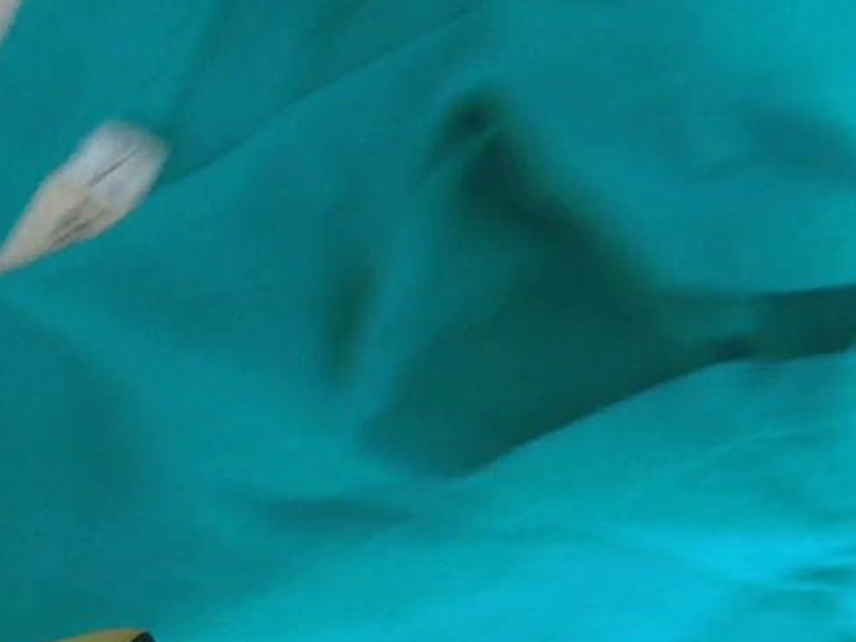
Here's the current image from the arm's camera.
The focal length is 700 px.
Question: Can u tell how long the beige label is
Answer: 29mm

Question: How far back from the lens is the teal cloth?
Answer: 126mm

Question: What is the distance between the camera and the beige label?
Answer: 112mm

